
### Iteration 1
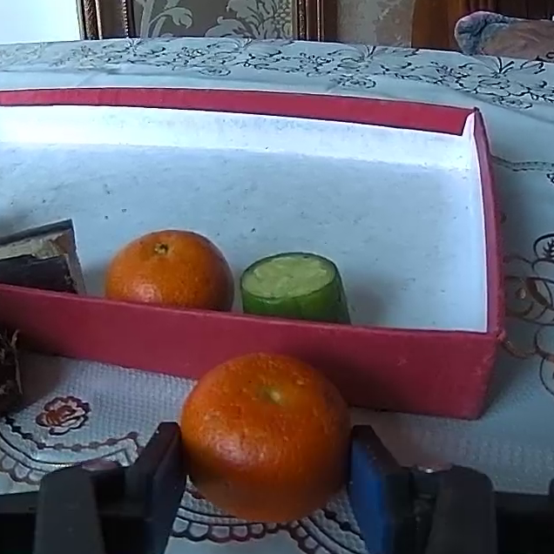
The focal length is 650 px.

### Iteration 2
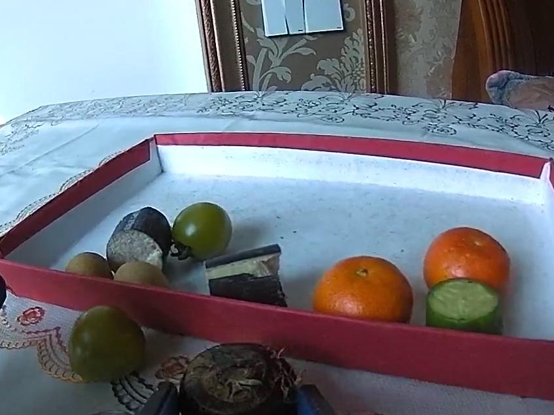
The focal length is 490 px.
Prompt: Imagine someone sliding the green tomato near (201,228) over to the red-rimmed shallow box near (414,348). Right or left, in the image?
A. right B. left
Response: A

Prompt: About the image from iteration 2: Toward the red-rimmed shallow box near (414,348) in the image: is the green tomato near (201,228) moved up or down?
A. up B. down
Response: B

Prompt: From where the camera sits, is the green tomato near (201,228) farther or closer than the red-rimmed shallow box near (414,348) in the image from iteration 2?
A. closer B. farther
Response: B

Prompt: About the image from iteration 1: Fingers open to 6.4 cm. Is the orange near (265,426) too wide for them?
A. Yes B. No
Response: B

